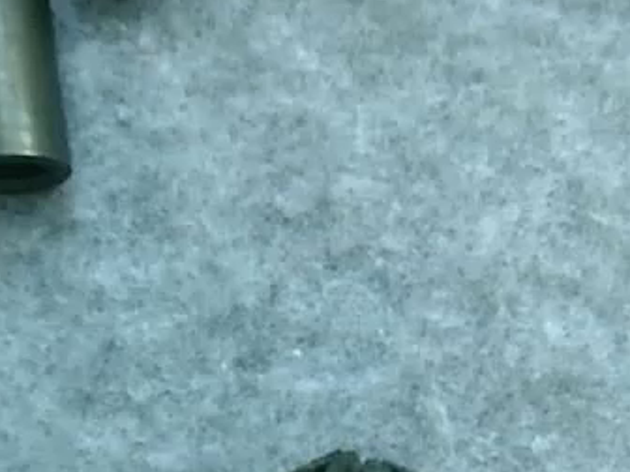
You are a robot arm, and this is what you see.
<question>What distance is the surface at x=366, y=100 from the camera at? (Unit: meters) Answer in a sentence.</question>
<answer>The distance from the camera to the surface at x=366, y=100 comes out to 0.149 meters.</answer>
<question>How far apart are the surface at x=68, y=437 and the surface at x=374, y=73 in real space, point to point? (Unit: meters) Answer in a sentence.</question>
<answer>The Euclidean distance from the surface at x=68, y=437 to the surface at x=374, y=73 measures 0.079 meters.</answer>
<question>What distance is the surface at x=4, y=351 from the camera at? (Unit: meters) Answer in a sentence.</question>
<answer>The surface at x=4, y=351 lies at roughly 0.145 meters from the camera.</answer>
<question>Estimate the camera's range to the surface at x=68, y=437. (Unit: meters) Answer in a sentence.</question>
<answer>The estimated depth of the surface at x=68, y=437 from the camera is 0.141 meters.</answer>
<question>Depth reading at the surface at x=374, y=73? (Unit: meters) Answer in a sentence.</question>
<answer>In camera coordinates, the surface at x=374, y=73 has a depth of 0.150 meters.</answer>
